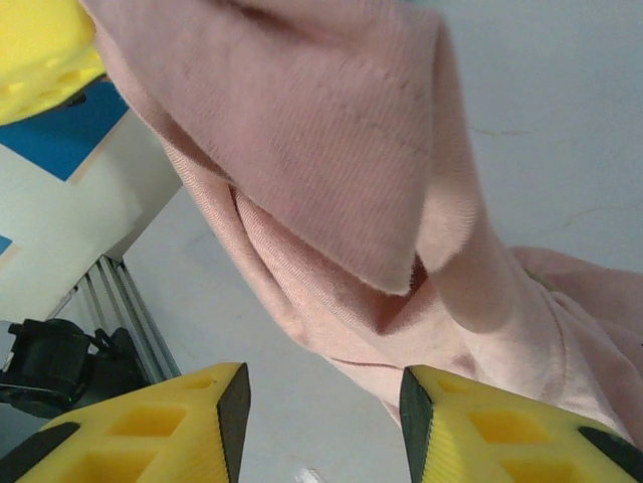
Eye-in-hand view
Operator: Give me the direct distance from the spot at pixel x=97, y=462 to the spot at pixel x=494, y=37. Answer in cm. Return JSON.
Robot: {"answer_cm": 53.8}
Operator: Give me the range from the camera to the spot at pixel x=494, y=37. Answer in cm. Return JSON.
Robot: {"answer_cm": 45.8}
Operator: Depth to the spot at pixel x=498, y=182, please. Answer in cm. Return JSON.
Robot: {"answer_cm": 36.1}
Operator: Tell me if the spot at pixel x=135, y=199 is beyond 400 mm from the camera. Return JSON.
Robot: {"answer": true}
